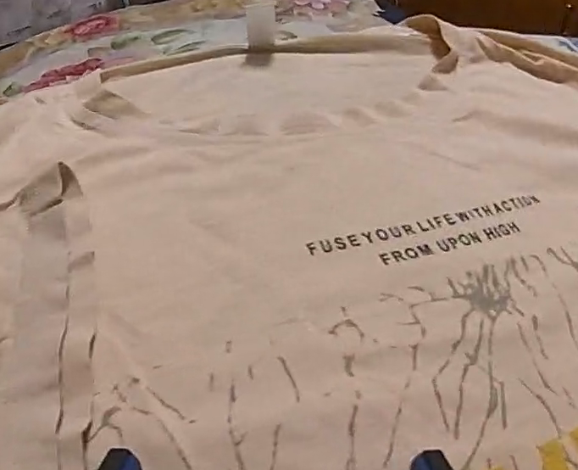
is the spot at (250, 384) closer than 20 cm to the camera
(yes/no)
Yes.
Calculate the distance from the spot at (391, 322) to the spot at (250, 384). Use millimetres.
Around 45 mm.
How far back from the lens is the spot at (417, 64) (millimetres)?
Around 296 mm.
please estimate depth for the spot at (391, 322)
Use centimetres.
Around 14.8 cm.
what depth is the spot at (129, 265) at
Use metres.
Around 0.163 m.
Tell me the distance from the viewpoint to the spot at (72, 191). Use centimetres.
Around 19.2 cm.
